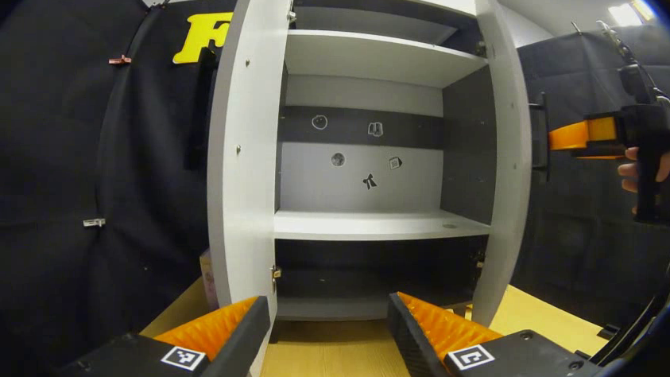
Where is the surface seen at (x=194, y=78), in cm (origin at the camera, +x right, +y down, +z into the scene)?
(-54.9, -48.5, 79.5)

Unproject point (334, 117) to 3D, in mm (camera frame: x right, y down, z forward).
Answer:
(-2, -234, 710)

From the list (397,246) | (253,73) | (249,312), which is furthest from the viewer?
(397,246)

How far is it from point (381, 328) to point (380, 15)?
972 millimetres

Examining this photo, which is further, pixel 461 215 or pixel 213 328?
pixel 461 215

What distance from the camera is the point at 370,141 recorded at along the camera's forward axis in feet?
2.39

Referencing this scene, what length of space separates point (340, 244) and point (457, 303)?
37.9 cm

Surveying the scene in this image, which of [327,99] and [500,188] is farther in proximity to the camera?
[327,99]

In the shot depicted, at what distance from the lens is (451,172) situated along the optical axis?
70.2cm

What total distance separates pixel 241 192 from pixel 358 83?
61.4cm

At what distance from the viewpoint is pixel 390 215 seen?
2.162ft

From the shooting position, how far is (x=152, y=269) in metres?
0.78

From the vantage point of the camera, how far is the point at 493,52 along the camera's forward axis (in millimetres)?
390

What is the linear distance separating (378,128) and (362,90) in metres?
0.14

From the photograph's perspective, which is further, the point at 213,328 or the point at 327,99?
the point at 327,99

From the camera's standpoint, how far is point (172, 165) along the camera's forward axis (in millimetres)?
797

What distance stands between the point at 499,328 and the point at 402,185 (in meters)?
0.58

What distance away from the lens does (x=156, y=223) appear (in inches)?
30.97

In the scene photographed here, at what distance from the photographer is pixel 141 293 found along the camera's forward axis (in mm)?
749

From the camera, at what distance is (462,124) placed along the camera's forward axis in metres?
0.63

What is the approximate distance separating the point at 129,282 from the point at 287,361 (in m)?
0.78

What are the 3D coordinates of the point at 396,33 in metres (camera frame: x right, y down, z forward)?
(0.199, -0.547, 0.638)

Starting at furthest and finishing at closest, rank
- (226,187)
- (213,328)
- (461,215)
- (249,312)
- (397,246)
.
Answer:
(397,246), (461,215), (226,187), (249,312), (213,328)
